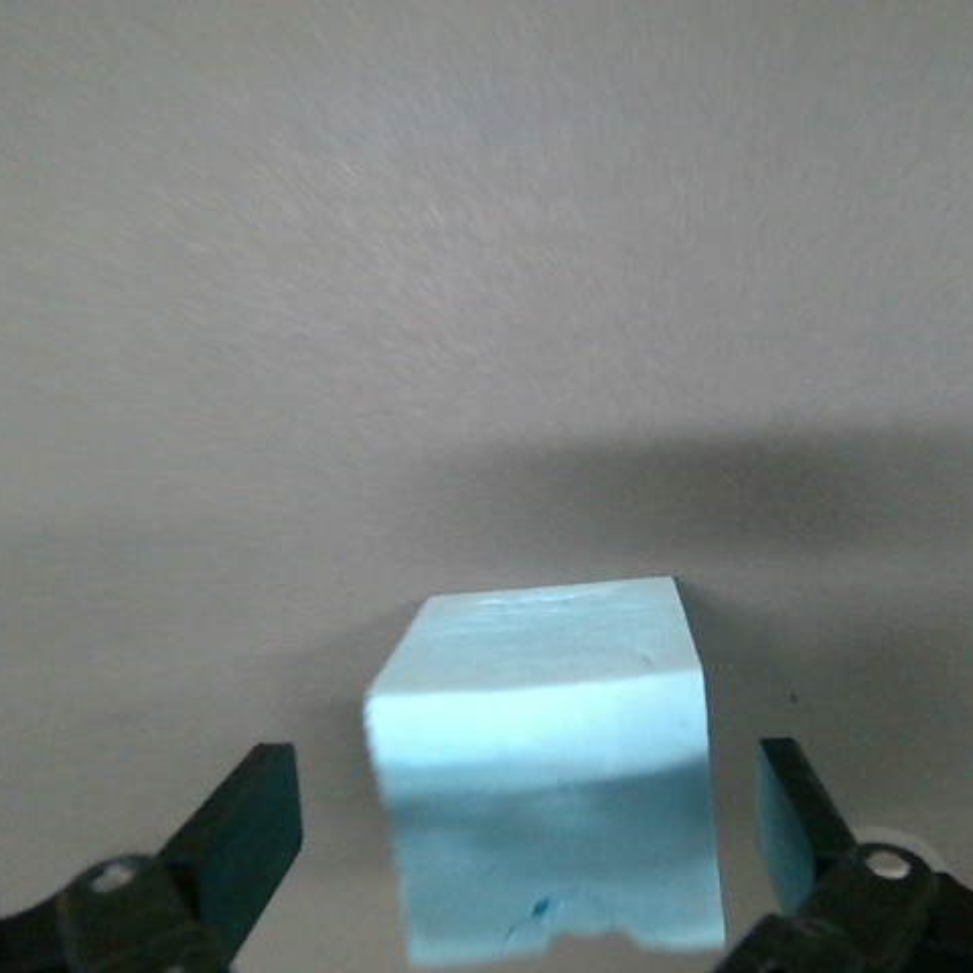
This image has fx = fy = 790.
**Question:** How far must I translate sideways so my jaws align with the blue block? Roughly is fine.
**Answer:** 3 millimeters right

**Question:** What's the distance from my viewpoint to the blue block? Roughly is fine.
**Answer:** 138 millimeters

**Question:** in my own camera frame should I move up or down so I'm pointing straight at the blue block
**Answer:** up

